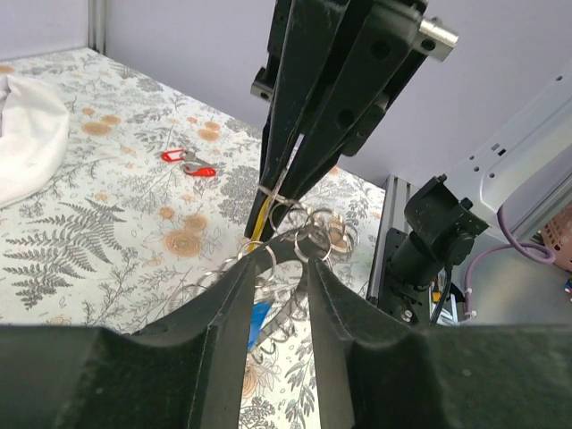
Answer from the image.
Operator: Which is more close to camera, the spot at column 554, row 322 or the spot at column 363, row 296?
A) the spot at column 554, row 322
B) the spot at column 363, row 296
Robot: B) the spot at column 363, row 296
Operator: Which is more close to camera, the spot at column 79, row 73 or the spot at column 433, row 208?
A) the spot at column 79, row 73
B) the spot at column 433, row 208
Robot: B) the spot at column 433, row 208
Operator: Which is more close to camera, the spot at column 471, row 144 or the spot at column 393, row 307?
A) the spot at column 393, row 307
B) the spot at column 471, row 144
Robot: A) the spot at column 393, row 307
